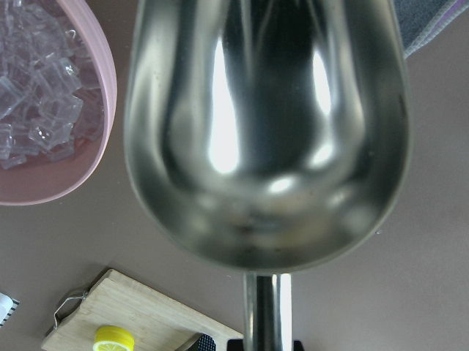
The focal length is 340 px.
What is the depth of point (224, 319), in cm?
50.8
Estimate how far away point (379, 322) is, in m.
0.496
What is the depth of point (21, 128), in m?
0.276
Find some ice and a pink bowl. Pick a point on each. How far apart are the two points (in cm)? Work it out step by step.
Ice: pixel (5, 128), depth: about 27.5 cm
Pink bowl: pixel (39, 182), depth: about 28.4 cm
Gap across the image: about 5.0 cm
Depth gap = 28.4 - 27.5 = 0.9 cm
Distance = sqrt(gap across the image^2 + depth gap^2) = sqrt(5.0^2 + 0.9^2) = 5.1 cm
